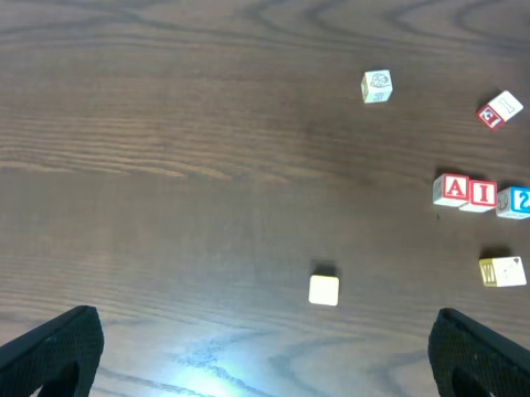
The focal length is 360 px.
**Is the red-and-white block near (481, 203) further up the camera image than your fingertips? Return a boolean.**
true

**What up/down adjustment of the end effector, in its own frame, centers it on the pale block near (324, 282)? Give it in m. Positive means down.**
0.184

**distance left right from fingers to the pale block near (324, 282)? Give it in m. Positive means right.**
0.068

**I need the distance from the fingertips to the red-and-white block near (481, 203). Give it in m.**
0.394

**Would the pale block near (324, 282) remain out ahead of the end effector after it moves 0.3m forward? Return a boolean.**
false

